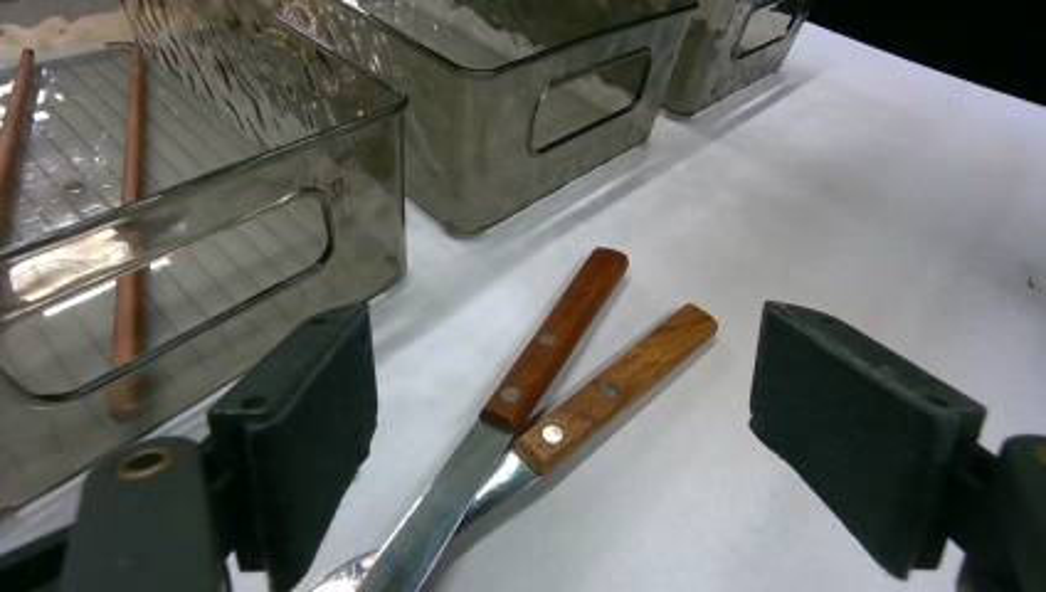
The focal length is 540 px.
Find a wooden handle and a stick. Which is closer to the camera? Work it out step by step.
Wooden handle: pixel (516, 395), depth: about 17.0 cm
Stick: pixel (124, 398), depth: about 14.3 cm
Compare the depths: 14.3 < 17.0
Answer: stick
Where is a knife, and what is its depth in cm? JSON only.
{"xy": [408, 556], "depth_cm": 13.9}
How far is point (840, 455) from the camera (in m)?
0.08
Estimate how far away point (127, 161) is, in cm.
23.0
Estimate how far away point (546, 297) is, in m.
0.22
